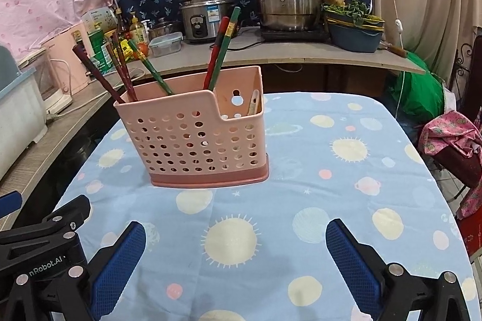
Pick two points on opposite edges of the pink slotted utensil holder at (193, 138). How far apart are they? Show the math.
Real size: about 15.9 cm
Edges: (186, 75), (199, 187)
Apparent size = sqrt((199 - 186)^2 + (187 - 75)^2) = 113 px
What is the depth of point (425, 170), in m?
0.275
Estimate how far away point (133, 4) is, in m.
0.982
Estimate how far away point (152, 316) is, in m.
0.188
